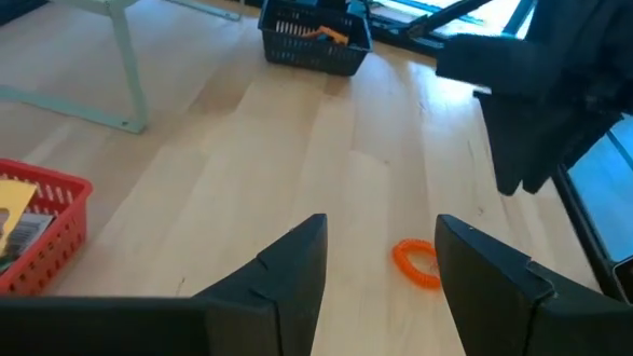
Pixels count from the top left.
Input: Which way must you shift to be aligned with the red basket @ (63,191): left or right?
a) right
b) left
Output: b)
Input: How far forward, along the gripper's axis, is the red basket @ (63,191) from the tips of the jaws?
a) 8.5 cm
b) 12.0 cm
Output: b)
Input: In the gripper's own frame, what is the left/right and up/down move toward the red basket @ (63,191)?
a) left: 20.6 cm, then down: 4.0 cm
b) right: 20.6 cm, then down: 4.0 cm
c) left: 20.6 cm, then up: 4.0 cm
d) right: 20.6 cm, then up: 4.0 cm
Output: a)
